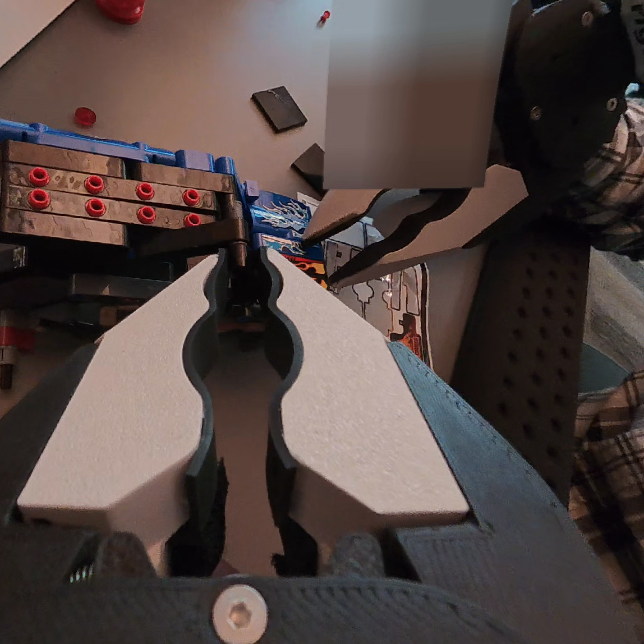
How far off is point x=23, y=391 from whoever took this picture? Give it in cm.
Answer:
17.3 cm
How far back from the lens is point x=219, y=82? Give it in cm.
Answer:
29.3 cm
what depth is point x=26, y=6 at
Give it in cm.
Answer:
22.3 cm
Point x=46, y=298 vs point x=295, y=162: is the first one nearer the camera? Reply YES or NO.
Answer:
YES
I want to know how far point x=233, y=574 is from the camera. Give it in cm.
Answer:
20.4 cm
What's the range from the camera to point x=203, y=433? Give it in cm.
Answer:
7.3 cm
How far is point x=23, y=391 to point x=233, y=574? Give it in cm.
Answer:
12.4 cm
